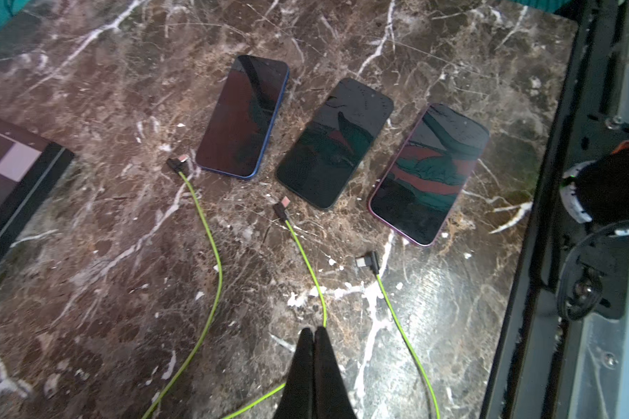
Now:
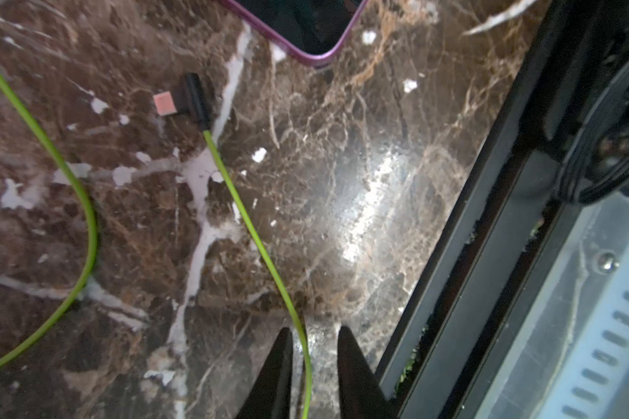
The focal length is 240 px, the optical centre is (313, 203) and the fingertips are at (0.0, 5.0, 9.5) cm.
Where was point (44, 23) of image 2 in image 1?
[315, 230]
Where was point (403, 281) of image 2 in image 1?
[483, 363]
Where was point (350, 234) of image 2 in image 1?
[448, 331]
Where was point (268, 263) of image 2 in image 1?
[407, 344]
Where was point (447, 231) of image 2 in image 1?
[503, 333]
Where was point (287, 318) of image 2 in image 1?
[419, 381]
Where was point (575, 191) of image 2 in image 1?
[565, 313]
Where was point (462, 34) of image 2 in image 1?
[488, 233]
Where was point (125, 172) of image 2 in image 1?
[340, 291]
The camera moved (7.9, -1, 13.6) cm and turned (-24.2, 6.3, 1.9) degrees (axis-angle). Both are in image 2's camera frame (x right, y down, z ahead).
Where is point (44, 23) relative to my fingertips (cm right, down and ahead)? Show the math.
Match in image 1: (315, 230)
Lens distortion: small
Without the rotation = (315, 230) rotated by (24.2, -6.3, -1.9) degrees = (287, 126)
Parallax in x = 287 - 44 = 243 px
Pixels from centre = 287 - 313 = -26 px
Depth = (focal length × move right - pixels from centre × move ahead) / parallax = (240 × 7.9 - (-26) × 13.6) / 243 = (1896 - (-353.6)) / 243 = 2249.6 / 243 = 9.3 cm
Right of the camera ≈ -10.5 cm
Down from the camera ≈ -6.6 cm
Offset = (right, down, depth) - fingertips = (-10.5, -6.6, 9.3) - (0.0, 5.0, 9.5) = (-10.5, -11.6, -0.2) cm
Between the fingers? no
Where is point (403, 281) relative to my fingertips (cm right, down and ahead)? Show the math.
Match in image 1: (483, 363)
Lens distortion: small, but non-square pixels can throw off triangulation
Depth by eye ≈ 11.6 cm
Right of the camera ≈ 4.4 cm
Down from the camera ≈ 3.5 cm
Offset = (right, down, depth) - fingertips = (4.4, 3.5, 11.6) - (0.0, 5.0, 9.5) = (4.4, -1.5, 2.1) cm
Between the fingers? no
